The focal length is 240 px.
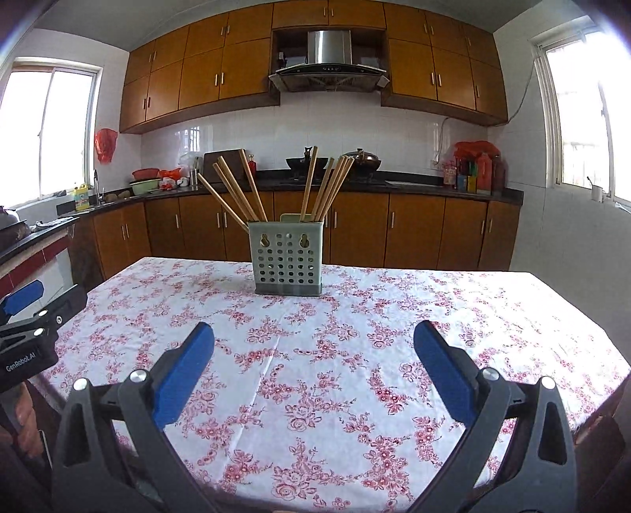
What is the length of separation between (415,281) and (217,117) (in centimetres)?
218.9

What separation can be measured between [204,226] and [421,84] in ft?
6.287

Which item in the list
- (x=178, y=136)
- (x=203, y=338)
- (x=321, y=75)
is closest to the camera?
(x=203, y=338)

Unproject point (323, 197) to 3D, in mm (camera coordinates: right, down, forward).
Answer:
(13, -92, 363)

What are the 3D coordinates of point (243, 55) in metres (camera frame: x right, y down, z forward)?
(-0.542, -1.542, 1.314)

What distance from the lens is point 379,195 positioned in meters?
1.451

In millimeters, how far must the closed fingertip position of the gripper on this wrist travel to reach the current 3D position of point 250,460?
155

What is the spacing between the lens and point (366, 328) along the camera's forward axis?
34.7 centimetres

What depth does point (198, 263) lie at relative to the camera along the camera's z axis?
56.6 cm

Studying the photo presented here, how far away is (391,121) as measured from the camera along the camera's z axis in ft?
5.754

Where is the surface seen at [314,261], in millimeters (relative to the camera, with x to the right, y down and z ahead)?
(0, 7, 419)

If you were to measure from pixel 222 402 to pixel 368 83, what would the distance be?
2018 millimetres

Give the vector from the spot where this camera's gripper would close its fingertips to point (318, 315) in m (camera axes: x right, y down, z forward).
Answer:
(0.006, 0.056, 0.254)

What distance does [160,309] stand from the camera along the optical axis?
36.8cm

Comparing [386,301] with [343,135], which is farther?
[343,135]

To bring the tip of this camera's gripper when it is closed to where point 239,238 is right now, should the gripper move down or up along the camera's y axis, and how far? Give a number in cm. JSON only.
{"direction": "up", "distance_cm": 17.0}

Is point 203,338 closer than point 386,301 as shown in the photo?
Yes

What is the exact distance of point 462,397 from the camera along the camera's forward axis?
63 mm

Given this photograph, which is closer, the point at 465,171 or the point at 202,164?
the point at 465,171

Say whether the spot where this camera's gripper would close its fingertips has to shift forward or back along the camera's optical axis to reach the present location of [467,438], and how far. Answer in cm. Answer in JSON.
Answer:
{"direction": "back", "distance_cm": 8.8}

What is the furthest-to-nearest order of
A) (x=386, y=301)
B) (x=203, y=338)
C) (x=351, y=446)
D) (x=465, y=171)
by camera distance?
(x=465, y=171)
(x=386, y=301)
(x=351, y=446)
(x=203, y=338)

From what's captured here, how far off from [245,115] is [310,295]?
6.577 ft

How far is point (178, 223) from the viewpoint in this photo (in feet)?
5.276

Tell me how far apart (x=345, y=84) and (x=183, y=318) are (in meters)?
1.925

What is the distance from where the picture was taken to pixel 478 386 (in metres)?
0.060

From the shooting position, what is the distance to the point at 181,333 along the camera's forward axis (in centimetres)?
31.7

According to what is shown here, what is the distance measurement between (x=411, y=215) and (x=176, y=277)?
140.2 cm
